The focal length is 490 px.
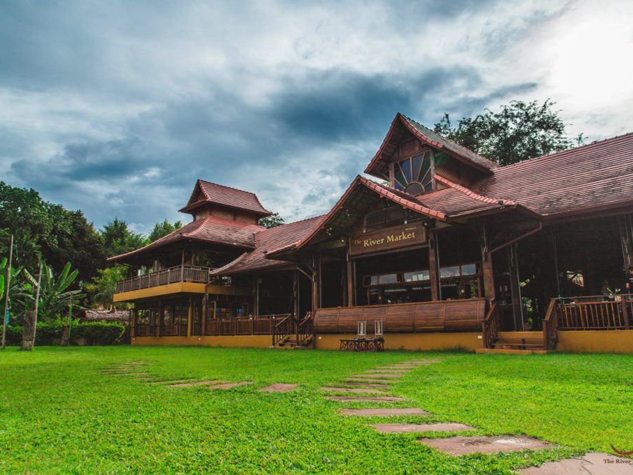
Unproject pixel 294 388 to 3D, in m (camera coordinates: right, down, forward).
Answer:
(-0.29, 1.94, 6.36)

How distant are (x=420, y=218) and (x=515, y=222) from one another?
2681mm

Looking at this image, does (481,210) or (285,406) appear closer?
(285,406)

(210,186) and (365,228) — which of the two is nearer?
(365,228)

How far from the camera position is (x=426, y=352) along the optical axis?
42.8 ft

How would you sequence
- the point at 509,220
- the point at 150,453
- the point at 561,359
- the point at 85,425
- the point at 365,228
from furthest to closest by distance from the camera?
the point at 365,228
the point at 509,220
the point at 561,359
the point at 85,425
the point at 150,453

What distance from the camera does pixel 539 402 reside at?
5128mm

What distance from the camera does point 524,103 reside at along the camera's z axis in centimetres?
3187

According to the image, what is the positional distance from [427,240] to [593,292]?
6.06 m

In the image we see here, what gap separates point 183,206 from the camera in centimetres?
3226

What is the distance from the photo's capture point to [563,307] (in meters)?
12.0

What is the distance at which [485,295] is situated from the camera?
13.4 m

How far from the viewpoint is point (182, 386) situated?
263 inches

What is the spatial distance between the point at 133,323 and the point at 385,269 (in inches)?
750

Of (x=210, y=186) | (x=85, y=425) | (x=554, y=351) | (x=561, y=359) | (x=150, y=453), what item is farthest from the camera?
(x=210, y=186)

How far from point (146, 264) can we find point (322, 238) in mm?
18841

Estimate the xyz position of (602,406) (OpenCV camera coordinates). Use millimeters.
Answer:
(2789, 1646, 4859)

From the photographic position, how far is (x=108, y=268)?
146ft

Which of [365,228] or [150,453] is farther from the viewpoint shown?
[365,228]

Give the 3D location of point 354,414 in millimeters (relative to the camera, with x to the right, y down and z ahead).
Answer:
(353, 1637, 4566)

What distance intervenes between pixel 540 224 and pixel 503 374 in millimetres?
7380

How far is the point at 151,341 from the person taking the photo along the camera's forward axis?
28335mm

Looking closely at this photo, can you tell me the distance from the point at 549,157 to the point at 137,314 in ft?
82.4
